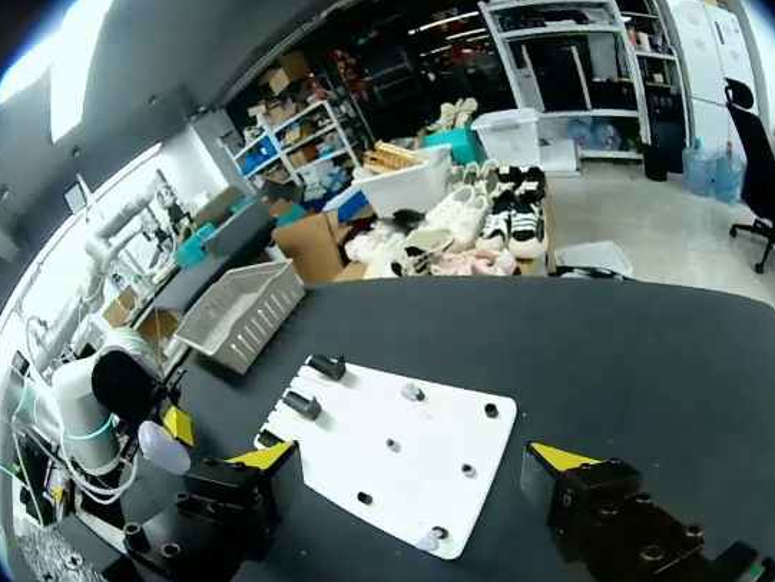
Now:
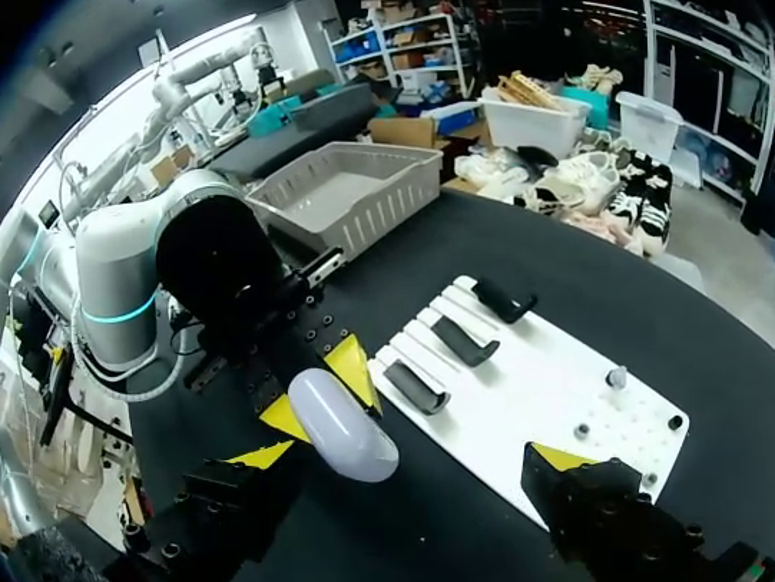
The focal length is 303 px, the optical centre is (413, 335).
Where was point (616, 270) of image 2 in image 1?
[435, 298]
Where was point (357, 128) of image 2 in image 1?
[263, 242]
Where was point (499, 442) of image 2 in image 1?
[337, 469]
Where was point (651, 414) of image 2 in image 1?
[465, 410]
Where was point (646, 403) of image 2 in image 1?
[457, 402]
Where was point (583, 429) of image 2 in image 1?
[390, 442]
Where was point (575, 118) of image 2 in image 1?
[436, 164]
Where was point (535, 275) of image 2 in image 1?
[364, 334]
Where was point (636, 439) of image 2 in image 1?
[454, 436]
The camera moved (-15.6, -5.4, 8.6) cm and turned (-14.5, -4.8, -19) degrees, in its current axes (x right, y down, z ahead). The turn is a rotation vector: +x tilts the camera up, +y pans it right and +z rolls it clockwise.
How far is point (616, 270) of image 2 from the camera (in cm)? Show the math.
Match in image 1: (435, 298)
Lens distortion: too large to triangulate
Depth ≈ 31.0 cm
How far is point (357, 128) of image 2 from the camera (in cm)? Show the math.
Match in image 1: (263, 242)
Lens distortion: too large to triangulate
Depth ≈ 116.0 cm
